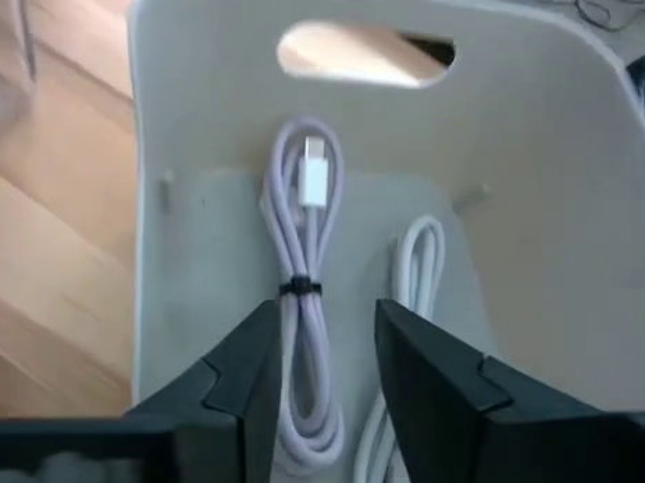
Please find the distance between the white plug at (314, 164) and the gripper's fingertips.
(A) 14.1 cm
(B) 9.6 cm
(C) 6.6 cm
(C) 6.6 cm
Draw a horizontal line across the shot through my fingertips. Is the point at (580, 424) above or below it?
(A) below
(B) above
(A) below
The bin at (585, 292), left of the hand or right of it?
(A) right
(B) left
(A) right
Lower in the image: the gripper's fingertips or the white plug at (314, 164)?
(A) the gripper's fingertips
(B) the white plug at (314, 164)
(A) the gripper's fingertips
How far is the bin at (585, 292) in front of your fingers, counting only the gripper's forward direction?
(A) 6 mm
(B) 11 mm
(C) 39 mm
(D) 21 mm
(C) 39 mm
